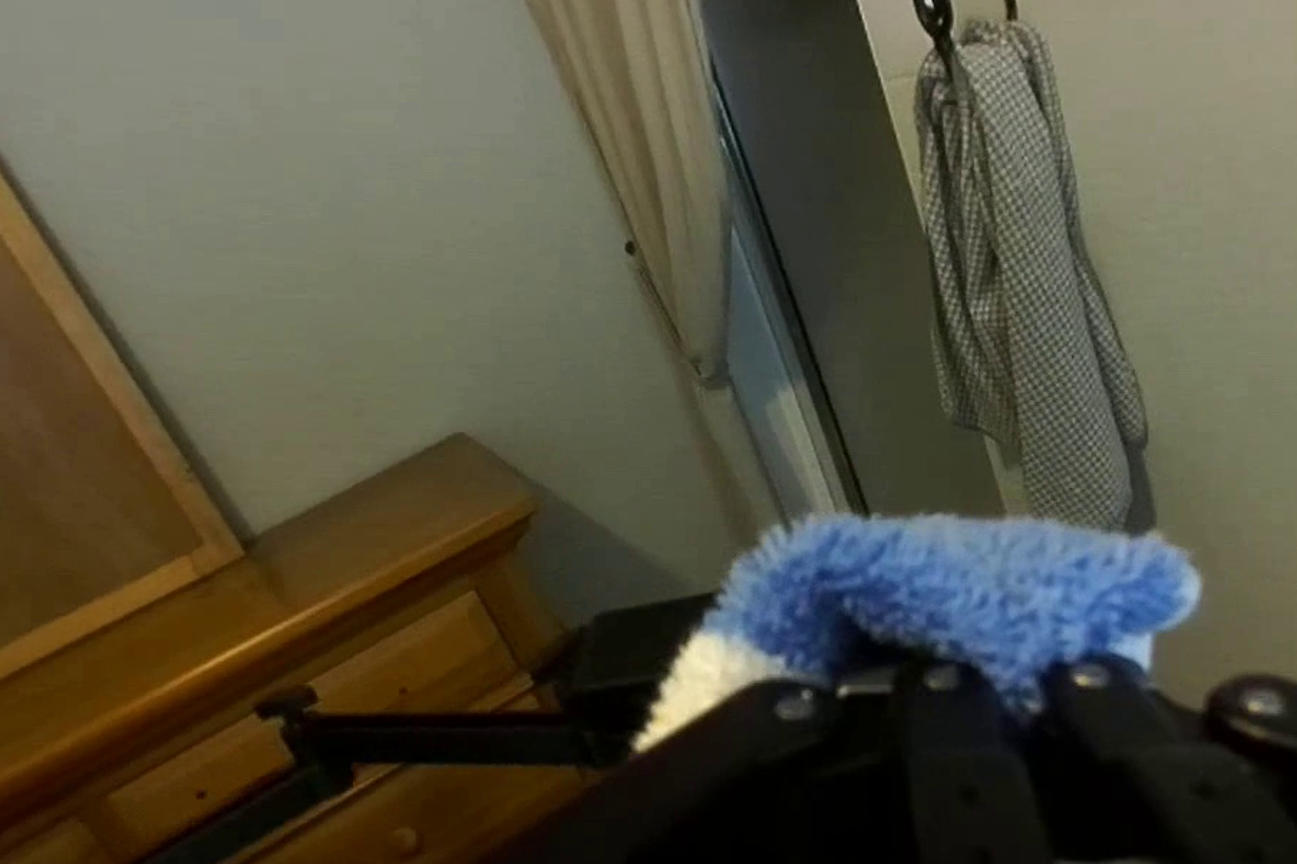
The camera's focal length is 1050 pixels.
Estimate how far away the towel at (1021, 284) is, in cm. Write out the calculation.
True size: about 17.5 cm
Edge pixels: (937, 307), (1092, 265)
Size in the image = sqrt((1092 - 937)^2 + (307 - 265)^2) = 161 px
Distance = focal length * true size / size in the image = 1050 * 17.5 / 161 = 114.1 cm
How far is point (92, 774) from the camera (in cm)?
133.6
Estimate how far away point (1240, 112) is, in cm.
89.8
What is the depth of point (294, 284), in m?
1.711
